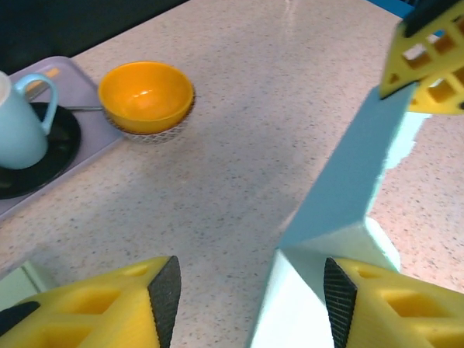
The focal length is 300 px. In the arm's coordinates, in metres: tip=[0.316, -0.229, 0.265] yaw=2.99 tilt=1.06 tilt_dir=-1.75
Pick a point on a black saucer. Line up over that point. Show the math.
Black saucer: at (21, 182)
Going straight down, the gripper lands at: (241, 333)
Gap right in the image ~ -0.276 m
Gap up in the image ~ 0.156 m
Image right, in the arm's axes = (cos(yaw), sin(yaw)) = (cos(2.99), sin(2.99)) = (-0.989, 0.151)
Image up, in the arm's axes = (-sin(yaw), cos(yaw)) = (-0.151, -0.989)
Move = gap right * image right + gap up * image up = -0.276 * (-0.989, 0.151) + 0.156 * (-0.151, -0.989) = (0.249, -0.196) m
Target = tip + move = (0.316, -0.229) + (0.249, -0.196) = (0.565, -0.425) m
Length of the move = sqrt(0.249**2 + (-0.196)**2) = 0.317 m
Lined up to begin with (within 0.02 m)? 0.317 >= 0.02, so no
